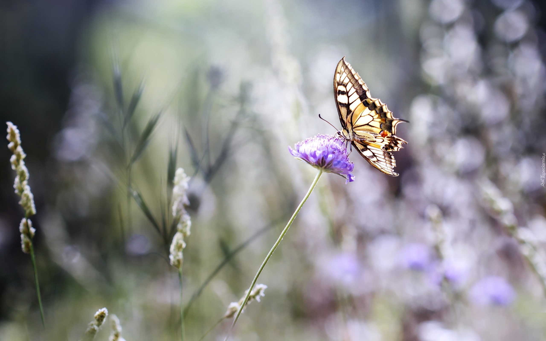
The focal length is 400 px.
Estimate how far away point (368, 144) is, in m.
0.376
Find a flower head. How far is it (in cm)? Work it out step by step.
Position in the image: (179, 217)
Edge pixels: (178, 269), (182, 169)
Apparent span = sqrt((182 - 178)^2 + (269 - 169)^2) = 100 px
Physical span ≈ 6.2 cm
Depth = focal length * physical span / apparent span = 400 * 6.2 / 100 = 24.8 cm
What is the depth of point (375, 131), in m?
0.387
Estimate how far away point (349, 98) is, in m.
0.391
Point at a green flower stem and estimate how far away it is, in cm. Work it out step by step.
Position in the image: (274, 248)
Edge pixels: (225, 340), (320, 169)
Apparent span = sqrt((320 - 225)^2 + (340 - 169)^2) = 196 px
Physical span ≈ 10.6 cm
Depth = focal length * physical span / apparent span = 400 * 10.6 / 196 = 21.6 cm
